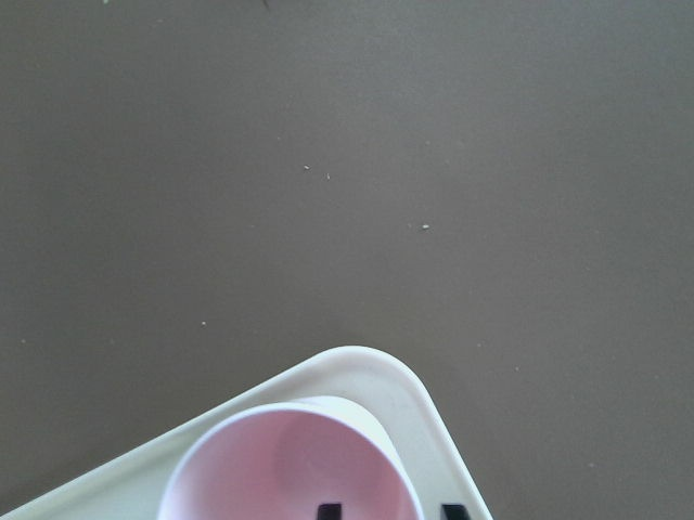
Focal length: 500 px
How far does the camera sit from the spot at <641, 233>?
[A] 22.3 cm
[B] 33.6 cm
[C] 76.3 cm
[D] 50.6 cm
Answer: A
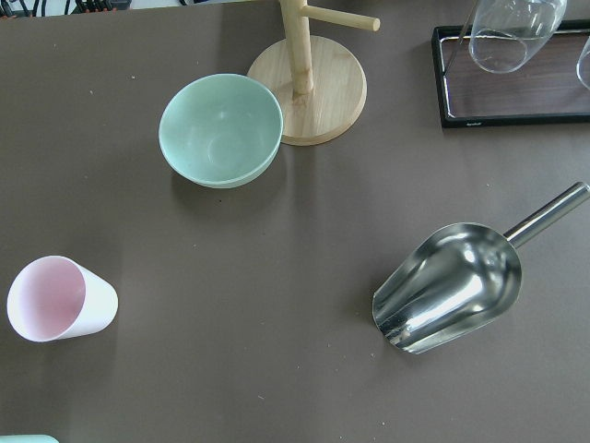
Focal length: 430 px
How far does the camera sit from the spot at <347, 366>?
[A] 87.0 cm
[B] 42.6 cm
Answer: B
